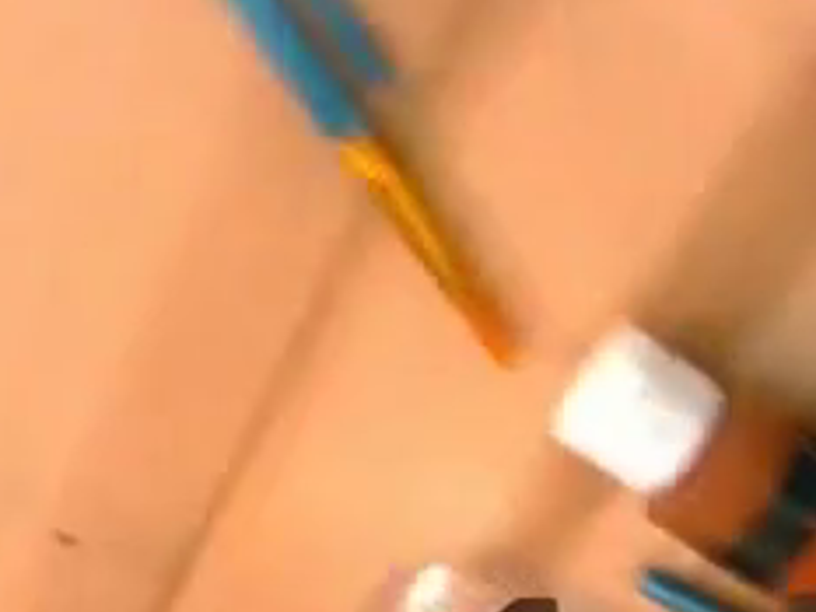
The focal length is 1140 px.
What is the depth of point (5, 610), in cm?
26.3
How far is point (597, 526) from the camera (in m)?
0.251
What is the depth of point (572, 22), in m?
0.205
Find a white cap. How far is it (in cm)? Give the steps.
Position in the image: (639, 414)
Edge pixels: (603, 466), (675, 359)
Span in the image = sqrt((675 - 603)^2 + (466 - 359)^2) = 129 px
Real span ≈ 2.5 cm
Depth = focal length * real span / span in the image = 1140 * 2.5 / 129 = 22.1 cm
